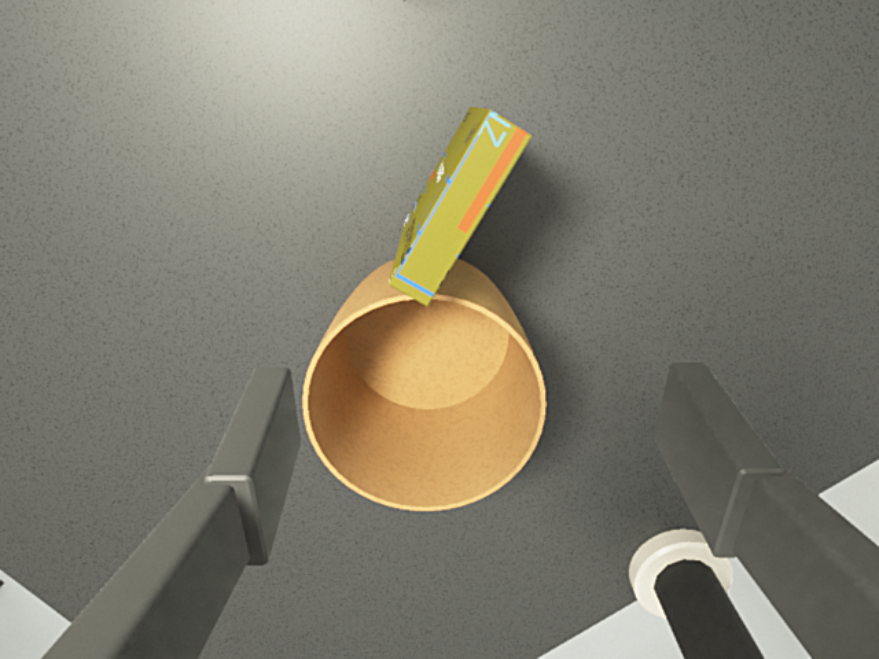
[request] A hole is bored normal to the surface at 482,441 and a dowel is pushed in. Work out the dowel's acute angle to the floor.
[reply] about 2°
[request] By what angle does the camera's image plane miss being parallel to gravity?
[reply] about 70°
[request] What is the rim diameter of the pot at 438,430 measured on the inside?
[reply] about 14 cm
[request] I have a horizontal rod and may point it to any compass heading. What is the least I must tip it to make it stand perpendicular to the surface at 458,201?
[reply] about 90°
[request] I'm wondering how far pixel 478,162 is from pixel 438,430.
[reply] about 26 cm
